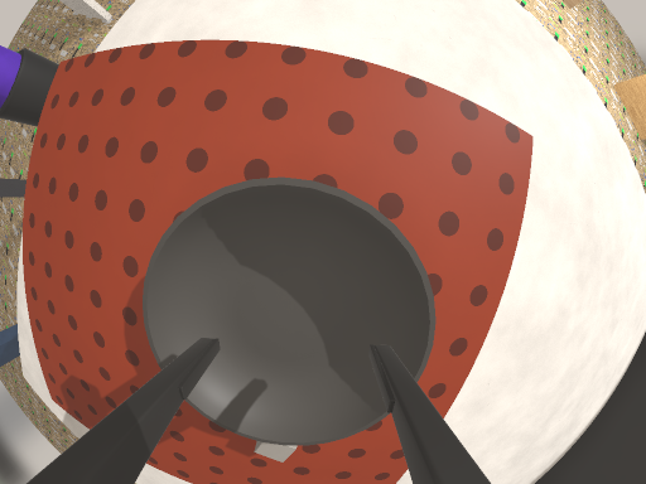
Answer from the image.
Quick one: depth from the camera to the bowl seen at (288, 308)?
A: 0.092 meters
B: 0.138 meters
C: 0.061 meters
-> B: 0.138 meters
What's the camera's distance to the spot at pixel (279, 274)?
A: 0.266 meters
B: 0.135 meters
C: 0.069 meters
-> B: 0.135 meters
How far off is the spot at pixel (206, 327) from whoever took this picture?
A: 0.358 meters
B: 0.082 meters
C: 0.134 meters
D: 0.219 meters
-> C: 0.134 meters
